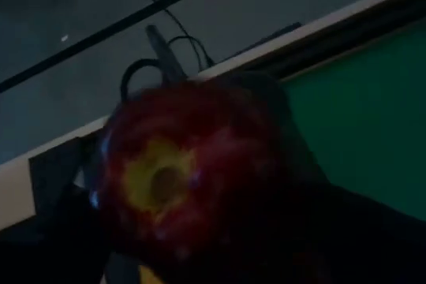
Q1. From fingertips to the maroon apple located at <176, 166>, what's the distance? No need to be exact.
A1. Around 4 cm to the maroon apple located at <176, 166>.

